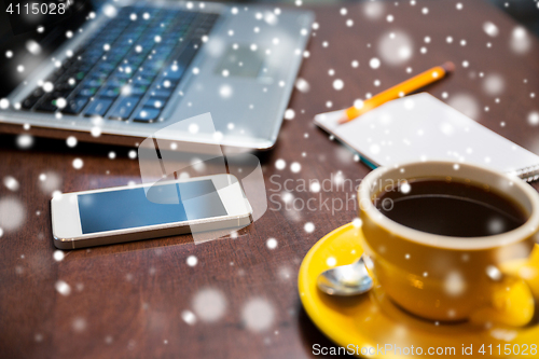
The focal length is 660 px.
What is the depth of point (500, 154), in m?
0.47
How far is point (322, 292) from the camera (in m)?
0.36
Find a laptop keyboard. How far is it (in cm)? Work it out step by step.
Position in the image: (125, 65)
Endpoints: (28, 110), (218, 15)
Span in the image = sqrt((218 - 28)^2 + (110 - 15)^2) = 212 px
Physical span ≈ 17.6 cm
Distance from the camera = focal length * physical span / span in the image = 660 * 17.6 / 212 = 54.8 cm
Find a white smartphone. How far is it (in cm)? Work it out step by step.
Position in the image: (148, 211)
Endpoints: (53, 222), (247, 201)
Span in the image = sqrt((247 - 53)^2 + (222 - 201)^2) = 195 px
Physical span ≈ 12.3 cm
Distance from the camera = focal length * physical span / span in the image = 660 * 12.3 / 195 = 41.6 cm
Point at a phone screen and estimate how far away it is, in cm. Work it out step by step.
Position in the image: (148, 209)
Endpoints: (80, 213), (220, 198)
Span in the image = sqrt((220 - 80)^2 + (213 - 198)^2) = 141 px
Physical span ≈ 8.9 cm
Distance from the camera = focal length * physical span / span in the image = 660 * 8.9 / 141 = 41.7 cm
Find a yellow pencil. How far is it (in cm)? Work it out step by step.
Position in the image: (399, 91)
Endpoints: (339, 120), (454, 65)
Span in the image = sqrt((454 - 339)^2 + (120 - 65)^2) = 127 px
Physical span ≈ 10.9 cm
Distance from the camera = focal length * physical span / span in the image = 660 * 10.9 / 127 = 56.6 cm
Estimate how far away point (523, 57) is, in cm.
61.3
